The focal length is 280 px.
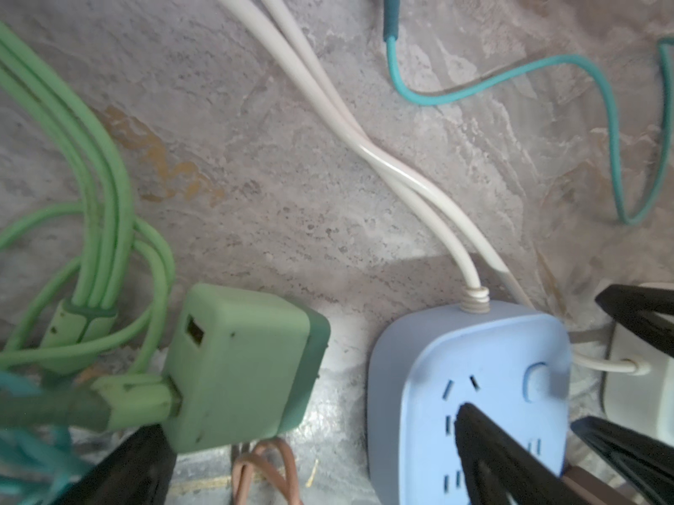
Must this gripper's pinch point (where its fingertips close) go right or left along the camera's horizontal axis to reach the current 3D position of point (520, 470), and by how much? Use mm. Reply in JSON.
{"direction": "right", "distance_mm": 50}

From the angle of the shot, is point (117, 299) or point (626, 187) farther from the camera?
point (626, 187)

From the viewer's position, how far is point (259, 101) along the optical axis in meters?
0.107

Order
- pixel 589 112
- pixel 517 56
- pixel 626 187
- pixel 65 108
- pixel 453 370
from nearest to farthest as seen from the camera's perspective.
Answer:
1. pixel 65 108
2. pixel 453 370
3. pixel 517 56
4. pixel 589 112
5. pixel 626 187

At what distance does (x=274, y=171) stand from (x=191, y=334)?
0.213 ft

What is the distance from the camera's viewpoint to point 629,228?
20.4cm

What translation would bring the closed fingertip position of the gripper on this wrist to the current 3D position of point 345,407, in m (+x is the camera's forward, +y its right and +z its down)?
(0.041, 0.012, 0.016)

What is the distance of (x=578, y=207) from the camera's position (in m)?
0.183

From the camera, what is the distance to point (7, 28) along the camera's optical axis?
0.236ft

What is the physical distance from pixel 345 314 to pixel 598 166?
18.1cm

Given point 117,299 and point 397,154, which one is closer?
point 117,299

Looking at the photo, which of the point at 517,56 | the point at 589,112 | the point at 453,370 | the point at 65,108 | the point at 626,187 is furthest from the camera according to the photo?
the point at 626,187

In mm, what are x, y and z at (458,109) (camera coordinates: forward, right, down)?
(142, 57, -64)

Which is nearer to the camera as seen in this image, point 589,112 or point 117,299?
point 117,299

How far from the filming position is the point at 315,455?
0.427ft

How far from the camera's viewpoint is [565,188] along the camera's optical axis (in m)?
0.177

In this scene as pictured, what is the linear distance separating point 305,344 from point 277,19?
0.360 ft

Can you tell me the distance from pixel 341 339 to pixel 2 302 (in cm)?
12.0

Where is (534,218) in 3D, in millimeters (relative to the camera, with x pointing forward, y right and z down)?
(169, 111, -18)

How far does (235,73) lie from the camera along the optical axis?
10.3 centimetres

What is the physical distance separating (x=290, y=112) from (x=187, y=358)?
0.090m

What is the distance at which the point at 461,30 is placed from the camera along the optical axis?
0.139 metres

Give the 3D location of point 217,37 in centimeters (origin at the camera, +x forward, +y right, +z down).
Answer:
(10.0, -4.3, -7.2)

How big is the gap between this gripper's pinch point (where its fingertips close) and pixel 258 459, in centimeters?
3.7

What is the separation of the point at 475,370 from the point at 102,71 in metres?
0.170

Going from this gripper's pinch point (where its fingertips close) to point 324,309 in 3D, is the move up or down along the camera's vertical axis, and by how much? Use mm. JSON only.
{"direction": "up", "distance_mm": 29}

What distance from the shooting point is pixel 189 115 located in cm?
9.8
